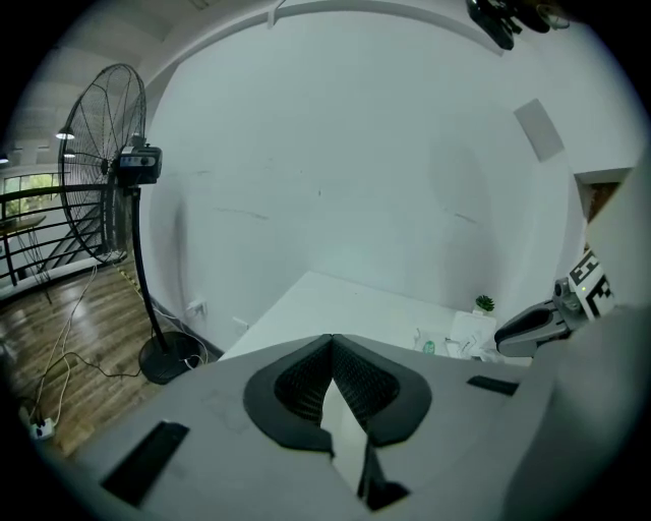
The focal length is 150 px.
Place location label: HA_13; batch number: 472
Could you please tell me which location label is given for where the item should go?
The location label given is HA_13.
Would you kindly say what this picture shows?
It shows a wide fisheye view past a gripper towards a white table against a white wall, with a large black fan standing on the left.
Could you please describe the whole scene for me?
This is a fisheye view of an indoor space with white walls, with a grey gripper with dark fingers in the foreground. A white table holds a small green plant and a few other items, and part of another device with a black-and-white marker is visible on the right. On the left, a tall black fan stands on a wood-look floor with loose cables, near a dark railing.
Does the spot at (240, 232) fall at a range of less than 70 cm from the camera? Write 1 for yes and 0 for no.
1
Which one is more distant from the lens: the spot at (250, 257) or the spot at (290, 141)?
the spot at (250, 257)
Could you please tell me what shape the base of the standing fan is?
The base of the standing fan is round.
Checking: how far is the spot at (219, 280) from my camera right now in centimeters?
around 60 cm
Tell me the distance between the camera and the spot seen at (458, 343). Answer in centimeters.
around 19 cm
